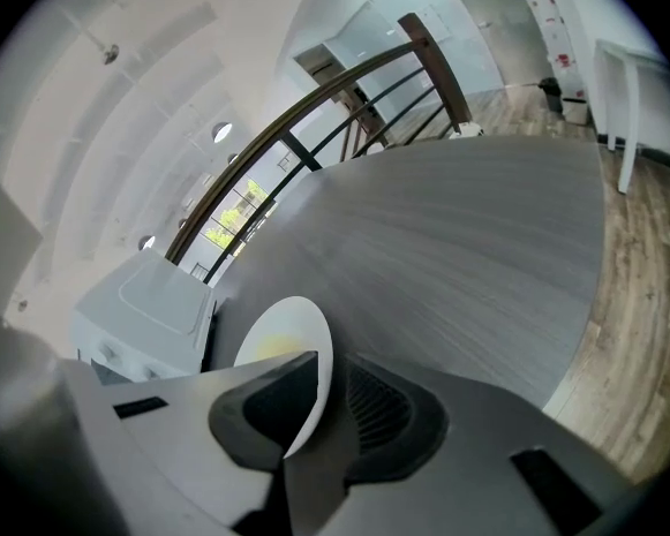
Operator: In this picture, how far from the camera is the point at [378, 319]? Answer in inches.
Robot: Around 4.9 inches.
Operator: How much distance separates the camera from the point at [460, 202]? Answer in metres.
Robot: Around 0.132 metres.
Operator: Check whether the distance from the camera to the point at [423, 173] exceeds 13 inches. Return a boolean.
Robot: False
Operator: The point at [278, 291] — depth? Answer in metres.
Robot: Around 0.251 metres.
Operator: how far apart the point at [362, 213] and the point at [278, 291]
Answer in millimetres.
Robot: Around 162 millimetres.
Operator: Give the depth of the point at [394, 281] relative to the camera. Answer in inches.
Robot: Around 5.3 inches.
